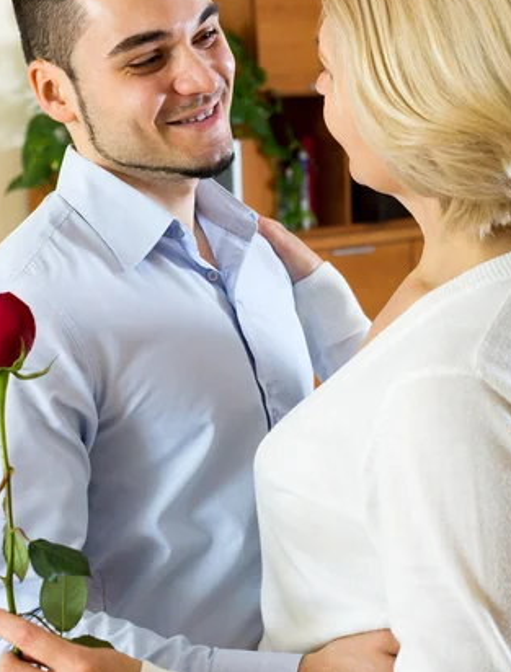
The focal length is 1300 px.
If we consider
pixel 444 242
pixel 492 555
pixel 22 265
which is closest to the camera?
pixel 492 555

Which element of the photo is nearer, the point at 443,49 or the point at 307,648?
the point at 443,49

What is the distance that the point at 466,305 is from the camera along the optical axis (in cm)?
107

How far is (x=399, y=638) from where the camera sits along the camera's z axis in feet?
3.36

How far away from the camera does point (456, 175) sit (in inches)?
42.8

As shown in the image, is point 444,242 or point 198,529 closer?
point 444,242

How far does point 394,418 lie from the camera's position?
3.32 feet

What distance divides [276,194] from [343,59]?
105 inches

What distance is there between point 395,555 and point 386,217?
3.13 meters

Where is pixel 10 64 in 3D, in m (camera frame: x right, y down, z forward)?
(-0.65, -0.72, 3.46)

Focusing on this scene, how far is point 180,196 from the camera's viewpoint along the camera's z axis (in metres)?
1.59

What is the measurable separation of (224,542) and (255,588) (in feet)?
0.23

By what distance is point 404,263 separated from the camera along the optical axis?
4074 millimetres

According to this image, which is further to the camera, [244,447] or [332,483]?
[244,447]

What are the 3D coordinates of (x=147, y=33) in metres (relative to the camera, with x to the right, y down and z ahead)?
(-0.12, -0.35, 1.50)

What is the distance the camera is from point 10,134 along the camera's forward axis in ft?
11.4

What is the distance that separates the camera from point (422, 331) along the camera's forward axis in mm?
1066

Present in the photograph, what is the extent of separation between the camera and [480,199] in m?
1.11

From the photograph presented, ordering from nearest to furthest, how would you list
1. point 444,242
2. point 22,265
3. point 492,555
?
point 492,555 < point 444,242 < point 22,265

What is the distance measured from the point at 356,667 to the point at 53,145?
7.98 ft

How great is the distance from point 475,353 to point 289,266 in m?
0.82

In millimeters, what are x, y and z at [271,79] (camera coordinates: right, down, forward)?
(46, -727, 3690)

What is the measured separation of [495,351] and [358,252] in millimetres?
2904
